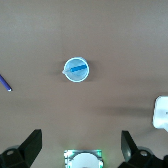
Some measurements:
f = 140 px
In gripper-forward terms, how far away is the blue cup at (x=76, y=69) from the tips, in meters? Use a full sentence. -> Only counting the approach direction, the blue cup at (x=76, y=69) is forward of the fingertip plane by 0.374 meters.
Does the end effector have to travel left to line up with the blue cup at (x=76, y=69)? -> Yes.
